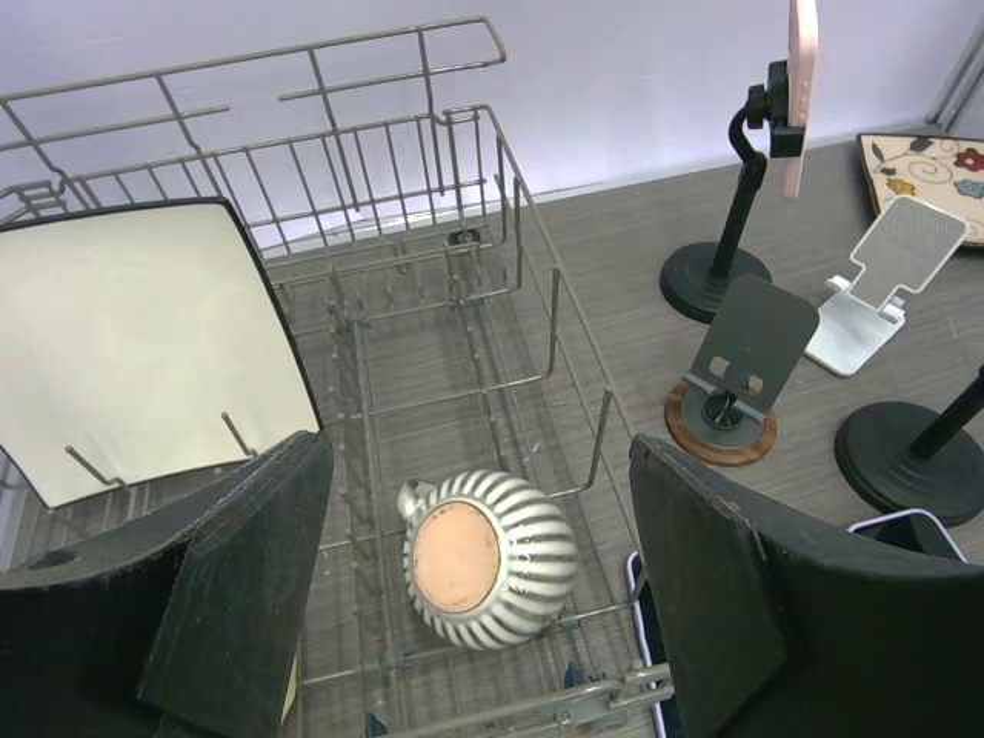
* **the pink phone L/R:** right
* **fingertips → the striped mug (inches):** 7.4
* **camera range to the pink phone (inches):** 15.2
